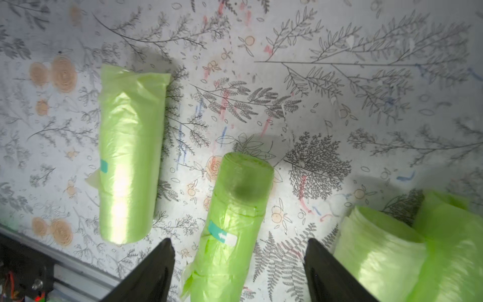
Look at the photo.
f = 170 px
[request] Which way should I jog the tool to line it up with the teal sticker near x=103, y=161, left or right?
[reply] The answer is left.
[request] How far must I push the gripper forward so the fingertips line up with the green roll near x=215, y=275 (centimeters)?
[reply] 2.5 centimeters ahead.
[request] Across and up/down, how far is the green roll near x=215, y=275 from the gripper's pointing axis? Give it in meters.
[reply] Aligning the claw with the green roll near x=215, y=275 in the tool frame takes 0.022 meters to the left and 0.070 meters down.
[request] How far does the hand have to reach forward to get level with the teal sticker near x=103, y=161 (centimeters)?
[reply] Around 7.0 centimeters to go.
